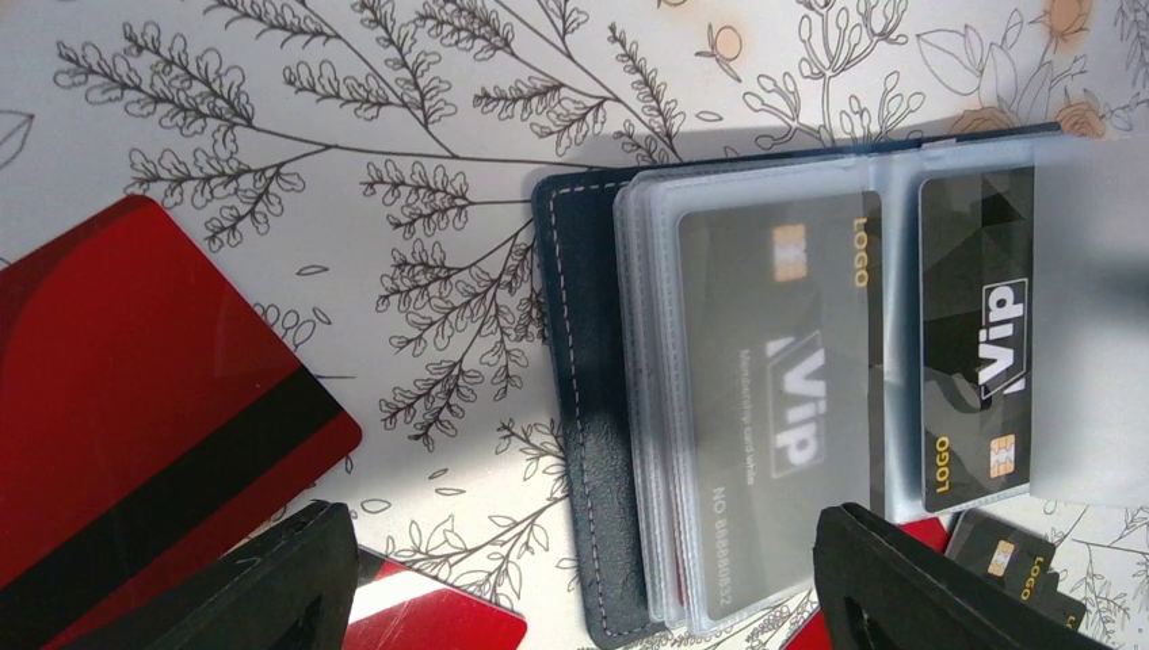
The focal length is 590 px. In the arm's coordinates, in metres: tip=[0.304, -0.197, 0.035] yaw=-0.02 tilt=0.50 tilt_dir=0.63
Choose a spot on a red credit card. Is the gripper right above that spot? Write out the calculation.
Red credit card: pixel (174, 427)
Spot straight below the gripper: (533, 472)
Offset right in the picture ≈ -0.061 m
Offset up in the picture ≈ 0.019 m
Picture right, in the arm's axes = (cos(yaw), sin(yaw)) = (cos(-0.02), sin(-0.02)) = (1.000, -0.020)
Picture up, in the arm's axes = (-sin(yaw), cos(yaw)) = (0.020, 1.000)
Move = offset right · picture right + offset up · picture up = -0.061 · (1.000, -0.020) + 0.019 · (0.020, 1.000) = (-0.061, 0.020) m
Target = tip + move = (0.304, -0.197) + (-0.061, 0.020) = (0.243, -0.177) m
Distance to move = √((-0.061)² + 0.020²) = 0.064 m
Lined up (within 0.02 m)? 0.064 ≥ 0.02, so no
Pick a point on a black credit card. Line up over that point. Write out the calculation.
Black credit card: pixel (974, 203)
Spot straight below the gripper: (533, 472)
Offset right in the picture ≈ 0.108 m
Offset up in the picture ≈ 0.055 m
Picture right, in the arm's axes = (cos(yaw), sin(yaw)) = (cos(-0.02), sin(-0.02)) = (1.000, -0.020)
Picture up, in the arm's axes = (-sin(yaw), cos(yaw)) = (0.020, 1.000)
Move = offset right · picture right + offset up · picture up = 0.108 · (1.000, -0.020) + 0.055 · (0.020, 1.000) = (0.109, 0.053) m
Target = tip + move = (0.304, -0.197) + (0.109, 0.053) = (0.413, -0.144) m
Distance to move = √(0.109² + 0.053²) = 0.121 m
Lined up to begin with (within 0.02 m)? 0.121 ≥ 0.02, so no
